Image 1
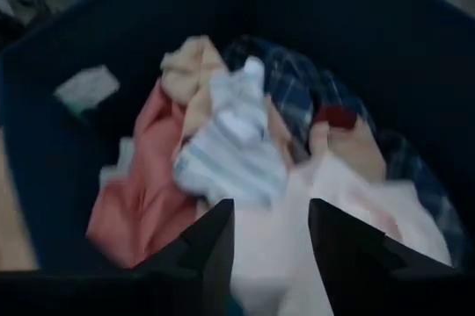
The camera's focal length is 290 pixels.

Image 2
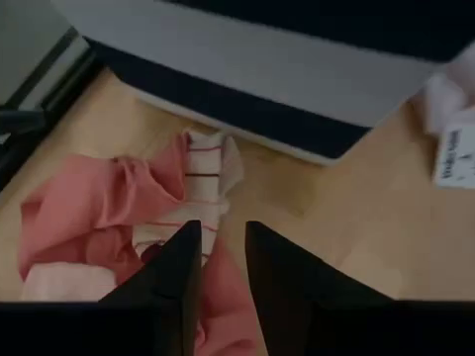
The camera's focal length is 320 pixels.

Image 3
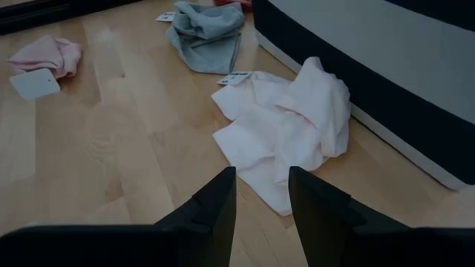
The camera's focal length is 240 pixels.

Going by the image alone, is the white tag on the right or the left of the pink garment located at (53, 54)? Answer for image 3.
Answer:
right
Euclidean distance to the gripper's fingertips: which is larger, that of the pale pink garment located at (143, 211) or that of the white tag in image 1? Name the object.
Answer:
the white tag
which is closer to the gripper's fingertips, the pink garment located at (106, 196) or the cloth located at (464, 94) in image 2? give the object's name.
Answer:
the pink garment
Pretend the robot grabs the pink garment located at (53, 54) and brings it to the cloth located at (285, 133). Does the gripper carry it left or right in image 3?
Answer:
right
